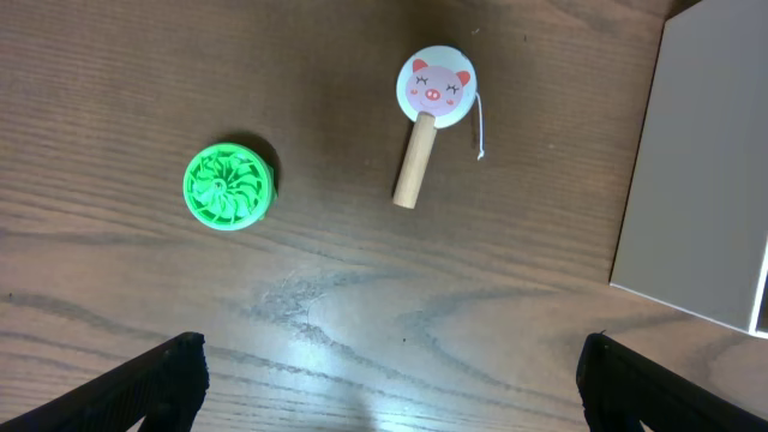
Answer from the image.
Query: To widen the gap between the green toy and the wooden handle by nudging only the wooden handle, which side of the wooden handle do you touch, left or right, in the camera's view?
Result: left
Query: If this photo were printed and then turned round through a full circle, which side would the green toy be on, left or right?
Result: left
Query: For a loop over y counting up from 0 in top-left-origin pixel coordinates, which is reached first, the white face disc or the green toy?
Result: the white face disc
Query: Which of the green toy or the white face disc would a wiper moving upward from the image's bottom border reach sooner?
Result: the green toy
